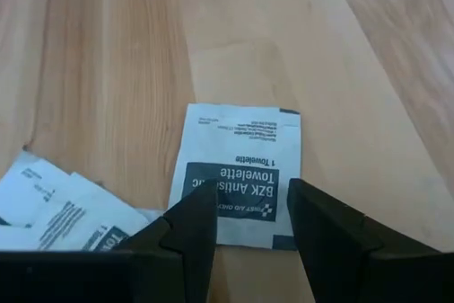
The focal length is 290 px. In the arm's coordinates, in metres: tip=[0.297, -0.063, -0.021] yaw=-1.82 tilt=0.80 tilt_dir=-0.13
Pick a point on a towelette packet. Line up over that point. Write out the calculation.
Towelette packet: pixel (238, 182)
Going straight down, the gripper lands at: (255, 194)
Offset right in the picture: about -0.006 m
Offset up in the picture: about 0.004 m
Picture right, in the arm's axes = (cos(yaw), sin(yaw)) = (cos(-1.82), sin(-1.82)) = (-0.247, -0.969)
Picture up, in the arm's axes = (-sin(yaw), cos(yaw)) = (0.969, -0.247)
Move = offset right * picture right + offset up * picture up = -0.006 * (-0.247, -0.969) + 0.004 * (0.969, -0.247) = (0.005, 0.005) m
New position = tip + move = (0.297, -0.063) + (0.005, 0.005) = (0.302, -0.058) m
Distance to move = sqrt(0.005^2 + 0.005^2) = 0.007 m
Already lined up (within 0.02 m)? 0.007 < 0.02, so yes
